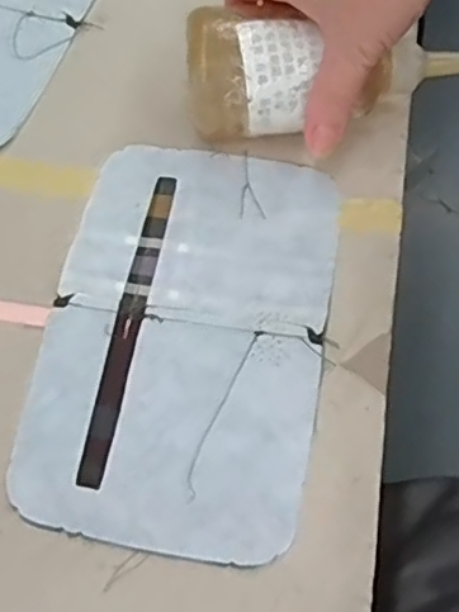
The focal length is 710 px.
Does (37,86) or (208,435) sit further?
(37,86)

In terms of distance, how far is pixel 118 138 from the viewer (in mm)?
386

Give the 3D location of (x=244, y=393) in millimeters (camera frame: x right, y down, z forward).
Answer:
(7, 39, 329)

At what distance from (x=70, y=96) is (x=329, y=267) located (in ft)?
0.59

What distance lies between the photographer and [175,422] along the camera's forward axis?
1.078ft

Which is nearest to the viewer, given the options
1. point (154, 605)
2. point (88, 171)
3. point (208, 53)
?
point (154, 605)

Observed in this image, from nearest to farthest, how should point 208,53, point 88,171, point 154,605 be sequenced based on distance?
point 154,605, point 208,53, point 88,171

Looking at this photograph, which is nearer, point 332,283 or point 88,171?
point 332,283

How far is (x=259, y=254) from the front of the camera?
355mm

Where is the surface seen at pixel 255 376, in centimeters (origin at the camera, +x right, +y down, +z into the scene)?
(1.2, 3.2, 33.1)

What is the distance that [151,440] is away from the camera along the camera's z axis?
1.071 ft

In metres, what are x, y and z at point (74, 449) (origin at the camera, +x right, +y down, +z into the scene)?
(-0.069, 0.063, 0.327)

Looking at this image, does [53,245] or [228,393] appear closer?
[228,393]

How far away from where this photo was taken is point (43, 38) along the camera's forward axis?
41.5cm

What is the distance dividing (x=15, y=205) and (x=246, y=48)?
14.7 centimetres

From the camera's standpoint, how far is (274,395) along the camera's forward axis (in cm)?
32.6

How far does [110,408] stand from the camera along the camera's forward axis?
335 millimetres

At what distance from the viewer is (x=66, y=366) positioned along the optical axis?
1.116 ft

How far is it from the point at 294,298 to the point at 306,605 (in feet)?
0.44

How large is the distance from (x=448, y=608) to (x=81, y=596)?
232mm

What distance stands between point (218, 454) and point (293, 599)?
6.7cm

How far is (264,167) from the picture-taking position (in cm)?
37.1

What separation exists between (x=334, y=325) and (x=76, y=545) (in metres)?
0.15
